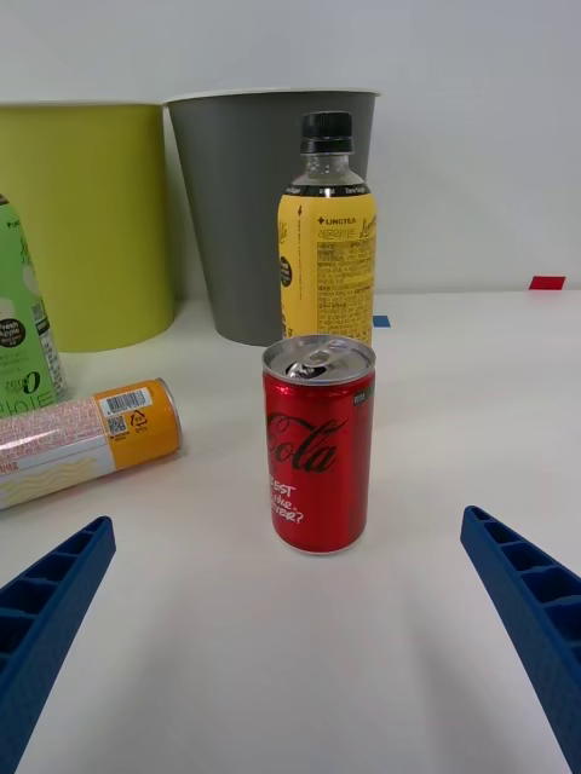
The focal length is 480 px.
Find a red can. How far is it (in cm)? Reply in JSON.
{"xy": [320, 406], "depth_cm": 20.1}
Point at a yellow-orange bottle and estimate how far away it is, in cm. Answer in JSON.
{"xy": [326, 226], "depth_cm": 27.5}
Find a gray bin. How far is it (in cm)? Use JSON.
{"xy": [236, 165], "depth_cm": 39.8}
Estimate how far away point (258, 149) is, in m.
0.388
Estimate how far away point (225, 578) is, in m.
0.237
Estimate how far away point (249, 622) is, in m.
0.215
